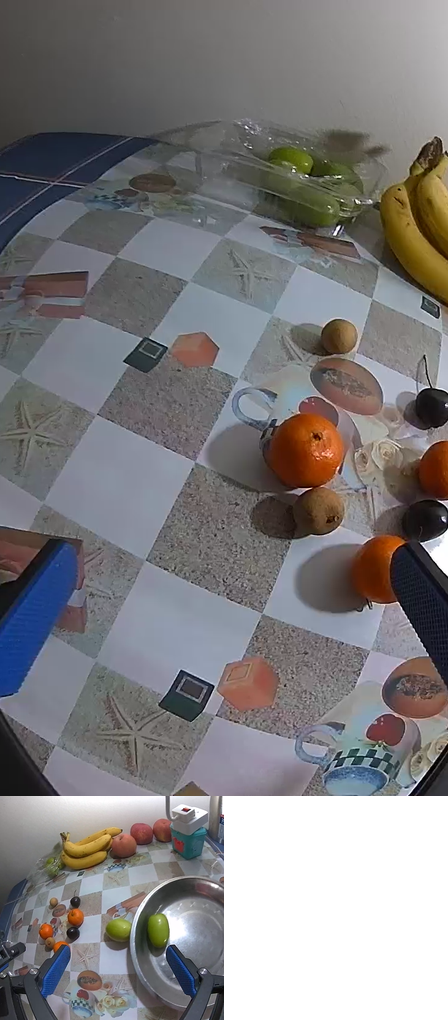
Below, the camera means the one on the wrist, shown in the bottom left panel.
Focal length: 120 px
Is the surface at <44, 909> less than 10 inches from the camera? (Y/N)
N
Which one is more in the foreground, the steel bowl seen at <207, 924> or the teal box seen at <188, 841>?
The steel bowl
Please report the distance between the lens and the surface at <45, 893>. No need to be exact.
15 inches
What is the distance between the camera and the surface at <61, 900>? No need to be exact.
13 inches
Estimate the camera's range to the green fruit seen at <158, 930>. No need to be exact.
7 inches
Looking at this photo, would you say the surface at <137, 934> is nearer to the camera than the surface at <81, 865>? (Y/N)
Y
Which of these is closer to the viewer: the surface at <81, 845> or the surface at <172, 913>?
The surface at <172, 913>
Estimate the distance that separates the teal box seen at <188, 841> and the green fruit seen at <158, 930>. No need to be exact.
9 inches
